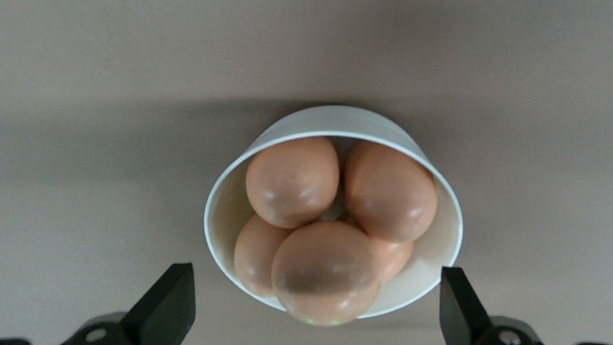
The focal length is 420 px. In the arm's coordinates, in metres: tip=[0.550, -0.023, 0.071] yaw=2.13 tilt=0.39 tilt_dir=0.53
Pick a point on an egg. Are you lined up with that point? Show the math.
Egg: at (292, 177)
Spot straight below the gripper: (321, 275)
Error right in the picture ≈ -0.012 m
Error up in the picture ≈ 0.028 m
Picture right, in the arm's axes = (cos(yaw), sin(yaw)) = (cos(2.13), sin(2.13)) = (-0.531, 0.848)
Picture up, in the arm's axes = (-sin(yaw), cos(yaw)) = (-0.848, -0.531)
Move = error right · picture right + error up · picture up = -0.012 · (-0.531, 0.848) + 0.028 · (-0.848, -0.531) = (-0.017, -0.025) m
Target = tip + move = (0.550, -0.023) + (-0.017, -0.025) = (0.533, -0.048) m
Length of the move = √((-0.017)² + (-0.025)²) = 0.030 m
Lined up (within 0.02 m)? 0.030 ≥ 0.02, so no
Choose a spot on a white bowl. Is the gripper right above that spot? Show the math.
White bowl: at (347, 125)
Spot straight below the gripper: (321, 275)
Error right in the picture ≈ 0.011 m
Error up in the picture ≈ 0.046 m
Picture right, in the arm's axes = (cos(yaw), sin(yaw)) = (cos(2.13), sin(2.13)) = (-0.531, 0.848)
Picture up, in the arm's axes = (-sin(yaw), cos(yaw)) = (-0.848, -0.531)
Move = error right · picture right + error up · picture up = 0.011 · (-0.531, 0.848) + 0.046 · (-0.848, -0.531) = (-0.045, -0.015) m
Target = tip + move = (0.550, -0.023) + (-0.045, -0.015) = (0.505, -0.038) m
Length of the move = √((-0.045)² + (-0.015)²) = 0.047 m
Lined up (within 0.02 m)? 0.047 ≥ 0.02, so no
